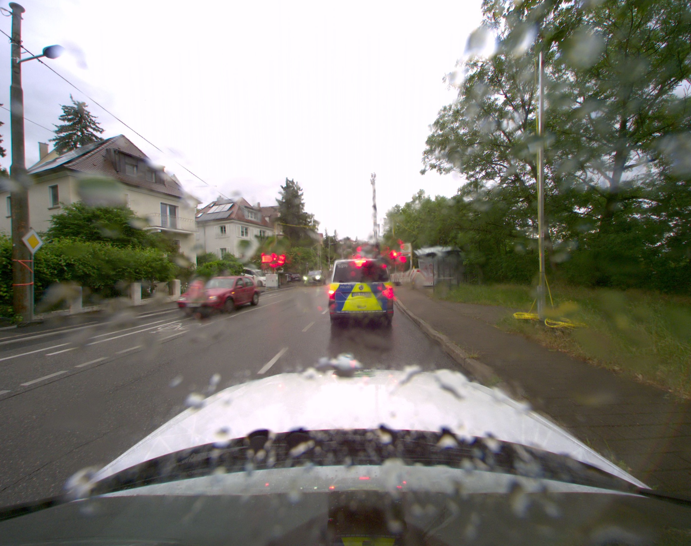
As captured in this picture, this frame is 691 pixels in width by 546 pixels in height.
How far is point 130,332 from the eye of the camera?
6.79 meters

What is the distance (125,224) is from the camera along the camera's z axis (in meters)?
14.4

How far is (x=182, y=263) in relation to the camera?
23221 mm

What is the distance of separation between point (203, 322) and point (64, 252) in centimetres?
607

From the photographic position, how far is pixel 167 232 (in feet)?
72.2

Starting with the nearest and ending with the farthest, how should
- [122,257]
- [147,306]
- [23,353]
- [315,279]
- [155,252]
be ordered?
[23,353], [122,257], [147,306], [155,252], [315,279]

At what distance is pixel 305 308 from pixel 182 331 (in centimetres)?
513

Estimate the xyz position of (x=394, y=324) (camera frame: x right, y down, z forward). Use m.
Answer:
(1.23, 1.44, 7.13)

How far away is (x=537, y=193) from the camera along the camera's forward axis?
5.34m

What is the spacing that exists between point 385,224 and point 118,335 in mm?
51993

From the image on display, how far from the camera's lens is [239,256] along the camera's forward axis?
35.2 m

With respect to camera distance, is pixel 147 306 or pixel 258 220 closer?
pixel 147 306

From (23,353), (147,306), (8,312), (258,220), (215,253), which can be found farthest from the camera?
(258,220)

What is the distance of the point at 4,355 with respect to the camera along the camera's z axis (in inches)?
200

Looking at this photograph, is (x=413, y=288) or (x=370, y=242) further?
(x=370, y=242)

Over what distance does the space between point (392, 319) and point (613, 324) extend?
4476mm

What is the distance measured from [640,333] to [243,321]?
360 inches

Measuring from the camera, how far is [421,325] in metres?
7.06

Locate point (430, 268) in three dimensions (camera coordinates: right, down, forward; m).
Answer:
(5.88, -0.21, 18.93)

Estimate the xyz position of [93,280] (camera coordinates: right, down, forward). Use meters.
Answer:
(-9.91, 0.34, 9.96)

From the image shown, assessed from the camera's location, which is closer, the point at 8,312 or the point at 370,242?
the point at 8,312

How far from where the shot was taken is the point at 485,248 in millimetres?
19156

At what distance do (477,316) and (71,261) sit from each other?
14.0 m
